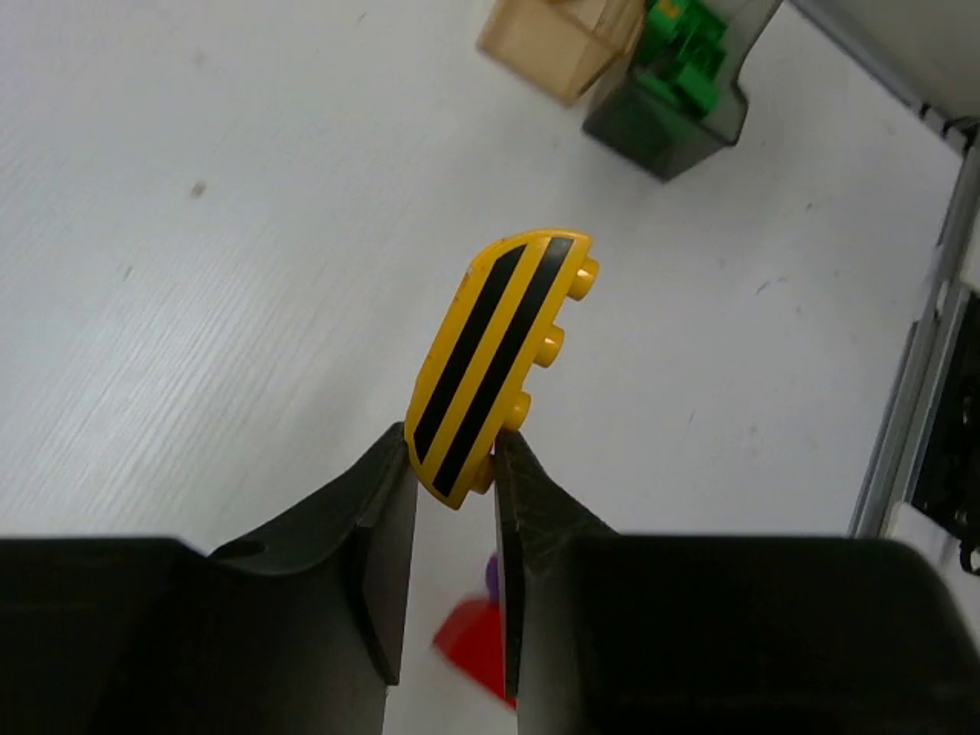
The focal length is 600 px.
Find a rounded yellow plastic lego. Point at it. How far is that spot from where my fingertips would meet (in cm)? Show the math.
Where the fingertips would meet: at (456, 441), depth ≈ 14.9 cm
Rounded yellow plastic lego: at (498, 329), depth ≈ 12.1 cm
Ahead = object depth - fingertip depth = 12.1 - 14.9 = -2.8 cm
Right of the fingertips ≈ 0.9 cm
Down from the fingertips ≈ -2.5 cm
Straight-line distance = √(ahead² + right² + down²) = √((-2.8)² + 0.9² + (-2.5)²) = 3.9 cm
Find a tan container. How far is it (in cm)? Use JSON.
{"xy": [559, 45], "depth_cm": 34.7}
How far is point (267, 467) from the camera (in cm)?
30.9
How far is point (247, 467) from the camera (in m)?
0.306
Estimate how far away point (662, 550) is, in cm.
3.3
